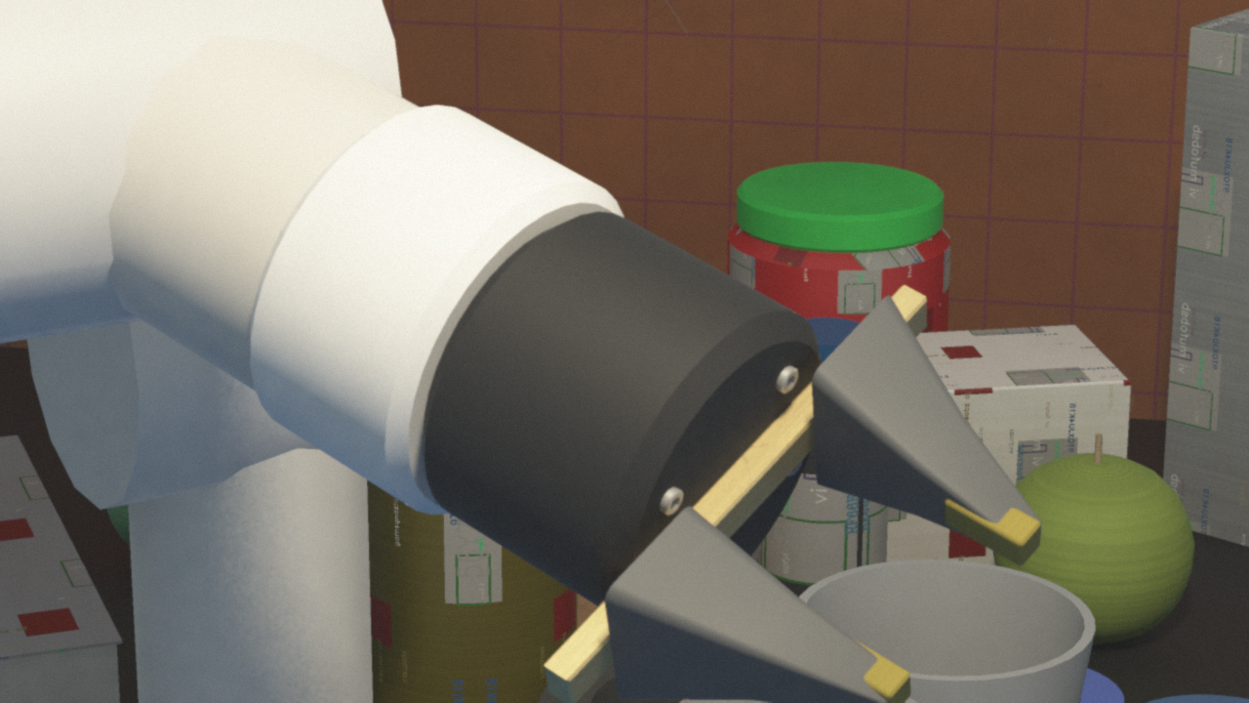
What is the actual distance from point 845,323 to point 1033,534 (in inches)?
20.32

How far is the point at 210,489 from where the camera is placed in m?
0.812

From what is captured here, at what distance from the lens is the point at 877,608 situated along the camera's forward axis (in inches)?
36.13

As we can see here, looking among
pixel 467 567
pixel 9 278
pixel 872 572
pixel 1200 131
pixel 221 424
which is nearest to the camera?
pixel 9 278

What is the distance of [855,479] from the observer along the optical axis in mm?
581

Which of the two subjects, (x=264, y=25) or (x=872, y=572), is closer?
(x=264, y=25)

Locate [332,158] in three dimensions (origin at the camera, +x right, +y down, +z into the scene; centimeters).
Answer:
(-5.5, -3.6, 59.0)

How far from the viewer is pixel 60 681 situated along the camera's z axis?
1.015 m

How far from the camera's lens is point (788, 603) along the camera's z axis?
54.6cm

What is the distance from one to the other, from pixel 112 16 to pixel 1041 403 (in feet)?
1.893

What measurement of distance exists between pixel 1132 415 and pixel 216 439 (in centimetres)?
70.0

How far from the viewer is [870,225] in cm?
117.6

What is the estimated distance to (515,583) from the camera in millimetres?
982

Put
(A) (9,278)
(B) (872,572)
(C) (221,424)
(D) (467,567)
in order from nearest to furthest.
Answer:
1. (A) (9,278)
2. (C) (221,424)
3. (B) (872,572)
4. (D) (467,567)

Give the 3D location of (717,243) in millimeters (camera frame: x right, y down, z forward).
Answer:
(42, -49, 1419)

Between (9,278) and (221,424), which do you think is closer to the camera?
(9,278)

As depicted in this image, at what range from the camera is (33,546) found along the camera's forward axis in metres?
1.092

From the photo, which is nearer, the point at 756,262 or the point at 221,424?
the point at 221,424

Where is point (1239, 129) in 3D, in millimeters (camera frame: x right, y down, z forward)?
(220, -80, 1125)

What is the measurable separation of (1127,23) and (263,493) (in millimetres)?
648

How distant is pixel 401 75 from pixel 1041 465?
0.447 meters

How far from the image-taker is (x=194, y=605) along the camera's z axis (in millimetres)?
823

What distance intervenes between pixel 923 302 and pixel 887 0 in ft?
2.597
